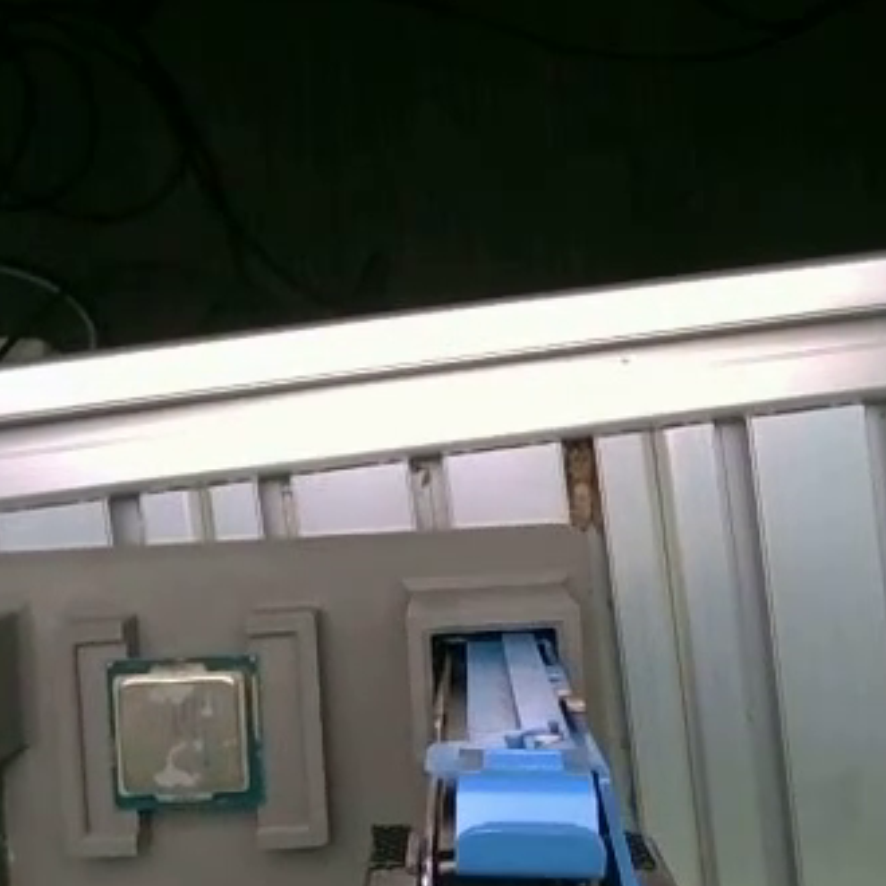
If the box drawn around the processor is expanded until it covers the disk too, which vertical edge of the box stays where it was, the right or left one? left
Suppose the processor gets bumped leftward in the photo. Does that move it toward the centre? no
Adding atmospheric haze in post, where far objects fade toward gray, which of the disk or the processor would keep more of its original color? the disk
